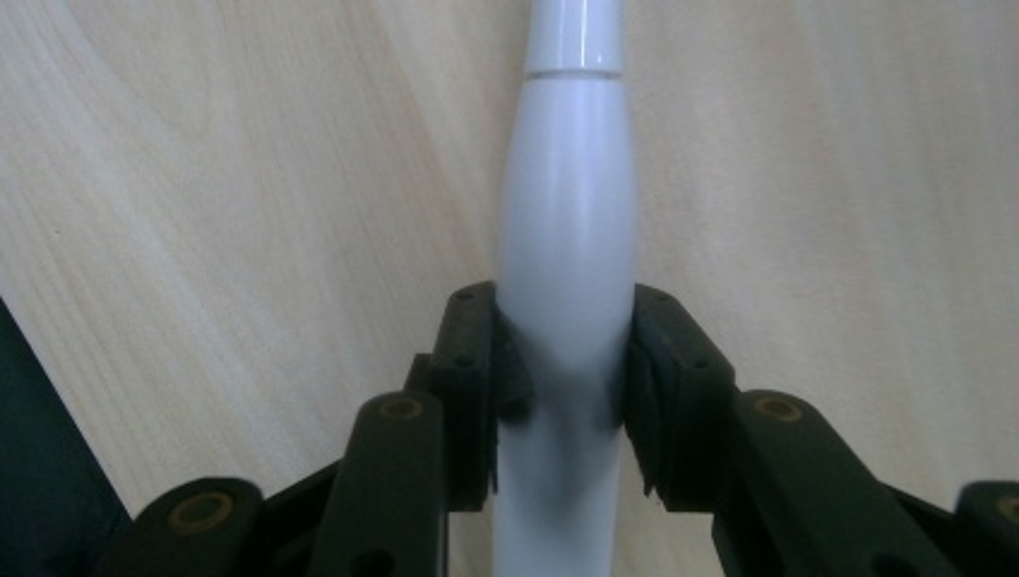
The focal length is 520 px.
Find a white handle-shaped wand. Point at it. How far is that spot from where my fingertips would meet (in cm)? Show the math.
Where the fingertips would meet: at (550, 318), depth ≈ 11.2 cm
White handle-shaped wand: at (565, 217), depth ≈ 8.0 cm
Forward = object depth - fingertip depth = 8.0 - 11.2 = -3.2 cm
Right of the fingertips ≈ 0.0 cm
Down from the fingertips ≈ -1.7 cm
Straight-line distance = √(forward² + right² + down²) = √((-3.2)² + 0.0² + (-1.7)²) = 3.6 cm
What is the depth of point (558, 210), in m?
0.080
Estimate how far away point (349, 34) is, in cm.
11.5
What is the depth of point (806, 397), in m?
0.129
